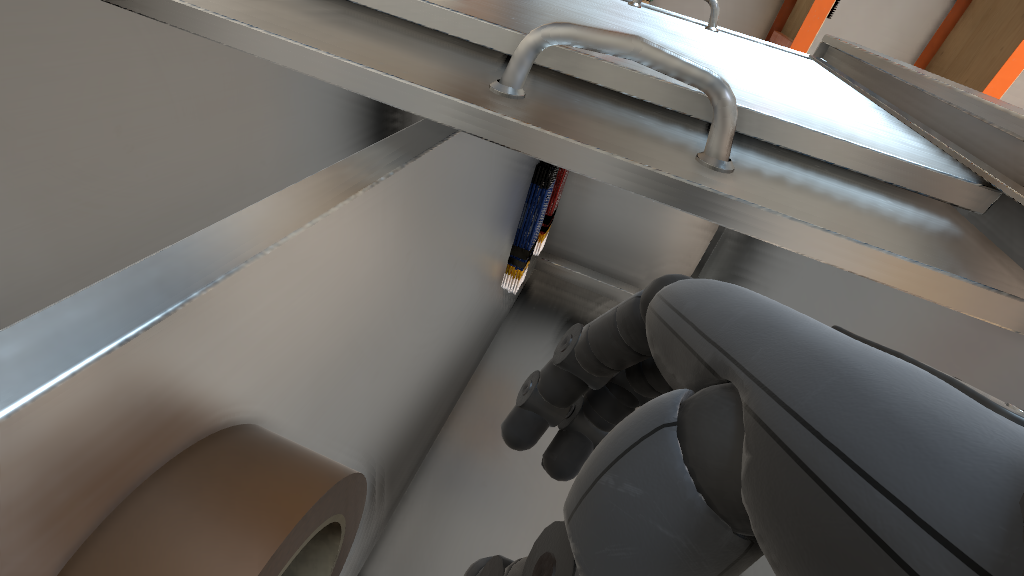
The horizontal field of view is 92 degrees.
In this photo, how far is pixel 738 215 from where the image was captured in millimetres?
233

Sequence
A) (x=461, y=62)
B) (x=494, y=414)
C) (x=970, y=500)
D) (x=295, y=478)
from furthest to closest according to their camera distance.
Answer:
1. (x=494, y=414)
2. (x=461, y=62)
3. (x=295, y=478)
4. (x=970, y=500)

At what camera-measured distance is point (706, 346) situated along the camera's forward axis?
0.308 feet

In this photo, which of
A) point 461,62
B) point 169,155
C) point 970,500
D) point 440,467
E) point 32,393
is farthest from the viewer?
point 440,467

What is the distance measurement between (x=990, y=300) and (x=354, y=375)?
1.039 feet

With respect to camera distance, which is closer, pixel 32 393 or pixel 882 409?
pixel 882 409

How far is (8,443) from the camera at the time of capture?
0.352ft

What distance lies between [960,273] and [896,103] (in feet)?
1.19

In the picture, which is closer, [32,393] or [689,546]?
[689,546]

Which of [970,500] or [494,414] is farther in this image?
[494,414]

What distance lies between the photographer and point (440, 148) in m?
0.28

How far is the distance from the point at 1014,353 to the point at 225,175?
0.72m

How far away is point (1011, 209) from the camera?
0.30m

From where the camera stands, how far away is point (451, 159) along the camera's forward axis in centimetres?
30.8

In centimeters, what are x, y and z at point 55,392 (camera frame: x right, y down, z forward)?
(-10.5, 2.4, 11.3)

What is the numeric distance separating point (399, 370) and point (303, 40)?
0.23 m

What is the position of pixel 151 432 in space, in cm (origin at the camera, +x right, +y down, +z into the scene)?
(-10.8, 4.3, 14.8)

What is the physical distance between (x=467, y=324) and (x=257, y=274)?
1.351 ft

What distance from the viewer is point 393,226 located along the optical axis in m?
0.26

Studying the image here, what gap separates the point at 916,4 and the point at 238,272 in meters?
1.95

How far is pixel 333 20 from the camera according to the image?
313mm

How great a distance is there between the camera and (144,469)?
0.15 meters

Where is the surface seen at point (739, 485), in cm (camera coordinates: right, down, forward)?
(3.4, 3.0, 7.4)
